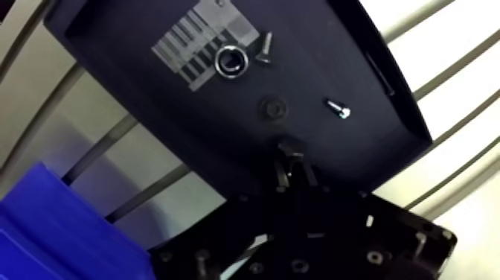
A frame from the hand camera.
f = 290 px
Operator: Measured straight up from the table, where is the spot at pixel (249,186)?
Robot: 0.016 m
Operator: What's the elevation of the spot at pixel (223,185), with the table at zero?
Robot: 0.027 m
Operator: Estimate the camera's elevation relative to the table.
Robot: 0.164 m
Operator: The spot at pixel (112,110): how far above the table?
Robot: 0.000 m
